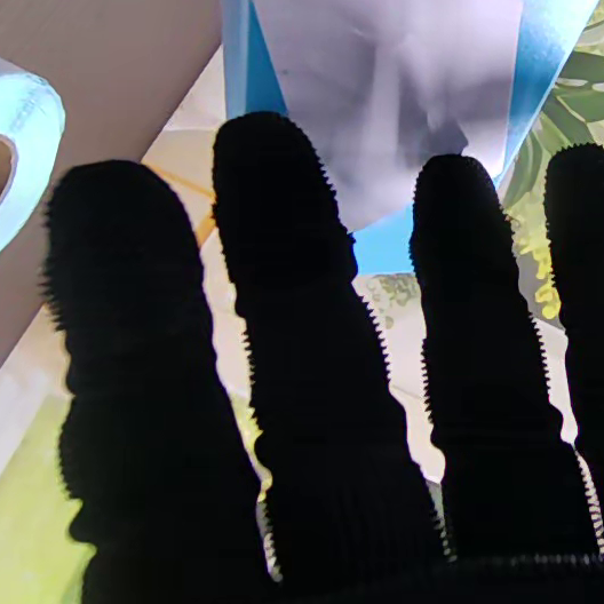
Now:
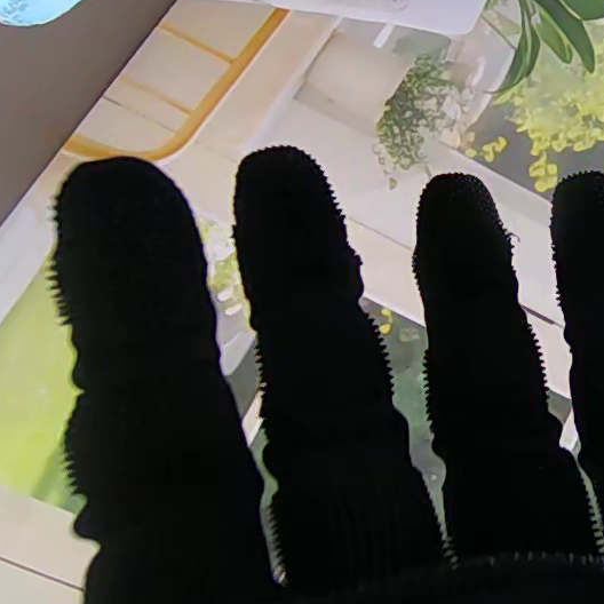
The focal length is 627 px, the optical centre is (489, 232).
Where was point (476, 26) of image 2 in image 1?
hidden
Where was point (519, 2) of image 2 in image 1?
hidden
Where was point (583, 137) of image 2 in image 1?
hidden
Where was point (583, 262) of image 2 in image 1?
on the gripper
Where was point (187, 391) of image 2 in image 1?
on the gripper
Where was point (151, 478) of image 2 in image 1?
on the gripper
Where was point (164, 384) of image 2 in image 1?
on the gripper
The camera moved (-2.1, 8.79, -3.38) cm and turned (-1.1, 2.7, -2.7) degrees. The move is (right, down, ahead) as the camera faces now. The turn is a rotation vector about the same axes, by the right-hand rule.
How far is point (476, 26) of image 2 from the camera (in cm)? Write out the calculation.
Same point in image 1: hidden, so can't triangulate
Depth by eye ≈ 51.7 cm
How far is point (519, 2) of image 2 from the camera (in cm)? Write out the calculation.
Same point in image 1: hidden, so can't triangulate
Depth by eye ≈ 52.9 cm
